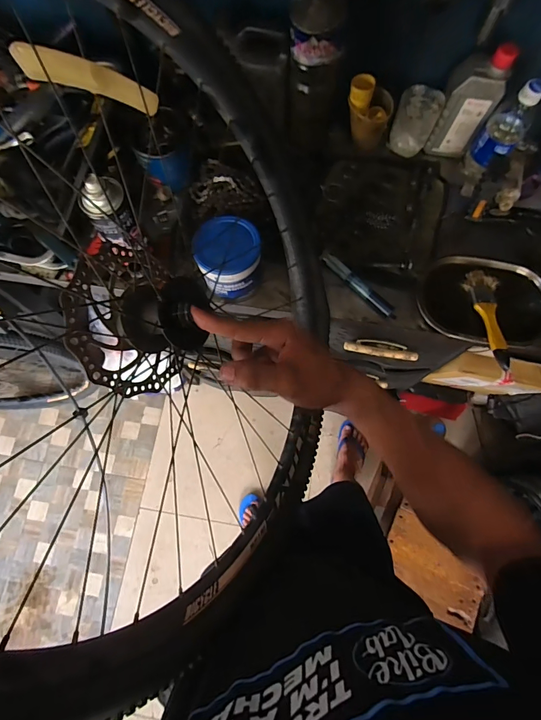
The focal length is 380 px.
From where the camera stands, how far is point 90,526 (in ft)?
4.486

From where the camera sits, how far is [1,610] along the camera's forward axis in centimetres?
127.7

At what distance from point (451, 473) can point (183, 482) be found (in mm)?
1205

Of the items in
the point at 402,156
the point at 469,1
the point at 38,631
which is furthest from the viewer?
the point at 38,631

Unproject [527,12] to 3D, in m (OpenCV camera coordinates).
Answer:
(0.346, -0.470, 0.506)

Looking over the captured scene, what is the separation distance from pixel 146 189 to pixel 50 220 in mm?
183

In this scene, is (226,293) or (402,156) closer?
(226,293)

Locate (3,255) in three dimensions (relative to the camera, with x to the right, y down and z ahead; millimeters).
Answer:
(-414, -163, 581)

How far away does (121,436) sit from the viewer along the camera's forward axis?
1432 millimetres

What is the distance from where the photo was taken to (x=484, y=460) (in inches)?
55.09

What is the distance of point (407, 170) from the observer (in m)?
0.696

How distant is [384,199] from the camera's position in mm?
682

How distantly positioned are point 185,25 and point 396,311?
46.3cm

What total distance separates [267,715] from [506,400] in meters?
1.193

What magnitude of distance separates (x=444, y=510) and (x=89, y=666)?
1.040 feet

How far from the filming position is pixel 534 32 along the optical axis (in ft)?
1.708

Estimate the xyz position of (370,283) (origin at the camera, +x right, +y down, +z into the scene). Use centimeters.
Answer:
(17.0, -13.0, 63.7)

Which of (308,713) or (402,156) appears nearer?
(308,713)

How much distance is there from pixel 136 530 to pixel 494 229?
1402 millimetres

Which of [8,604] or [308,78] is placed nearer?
[308,78]

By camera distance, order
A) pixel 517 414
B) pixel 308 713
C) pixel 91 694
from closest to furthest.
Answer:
pixel 308 713 → pixel 91 694 → pixel 517 414

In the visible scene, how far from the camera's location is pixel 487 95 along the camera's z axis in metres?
0.589

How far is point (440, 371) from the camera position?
997mm
